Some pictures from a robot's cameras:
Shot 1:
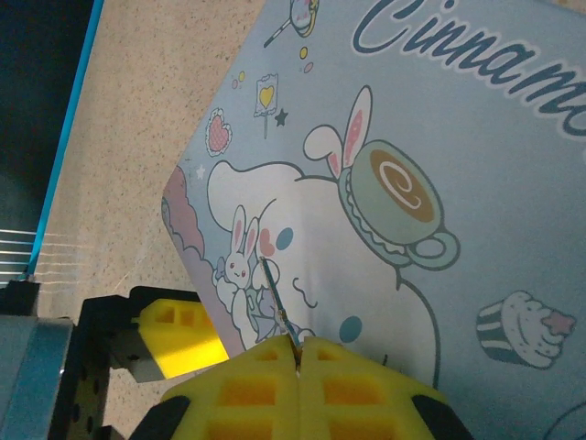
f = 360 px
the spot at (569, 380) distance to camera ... 6.2 centimetres
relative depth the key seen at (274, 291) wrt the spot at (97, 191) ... -30.4 centimetres
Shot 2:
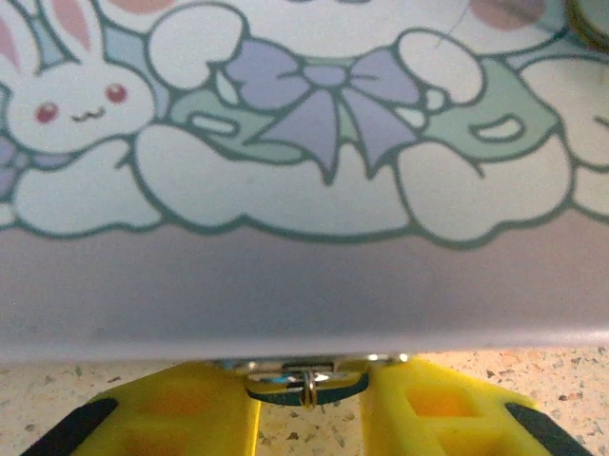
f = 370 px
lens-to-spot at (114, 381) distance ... 9.5 centimetres
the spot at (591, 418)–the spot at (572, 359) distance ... 1.5 centimetres
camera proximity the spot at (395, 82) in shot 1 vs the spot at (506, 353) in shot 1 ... The spot at (506, 353) in shot 1
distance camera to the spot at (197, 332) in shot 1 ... 17.7 centimetres
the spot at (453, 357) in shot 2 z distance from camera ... 10.2 centimetres
